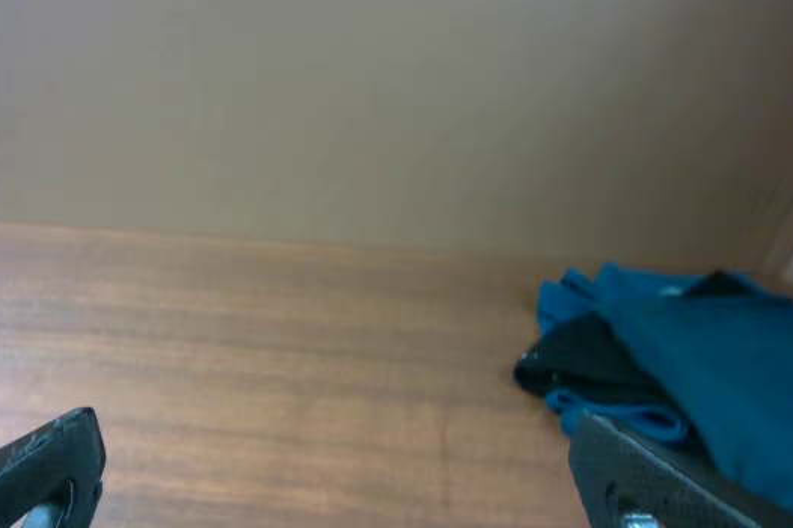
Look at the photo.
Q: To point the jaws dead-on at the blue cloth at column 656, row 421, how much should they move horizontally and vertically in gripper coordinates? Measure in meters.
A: It's 0.208 meters to the right and 0.169 meters down in the gripper's frame.
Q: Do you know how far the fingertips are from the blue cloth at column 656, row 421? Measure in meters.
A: 0.325 meters, roughly.
